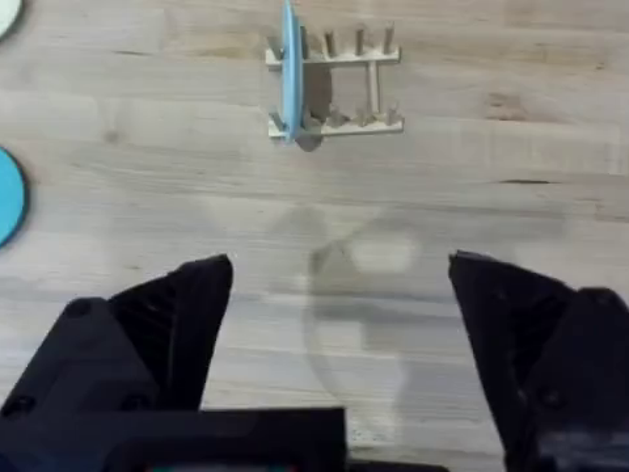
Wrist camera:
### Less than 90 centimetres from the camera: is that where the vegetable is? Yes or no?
I can't tell, because I don't see any vegetable.

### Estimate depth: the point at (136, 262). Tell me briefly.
47.6 centimetres or so.

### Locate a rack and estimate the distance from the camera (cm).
(334, 89), 46.3 centimetres

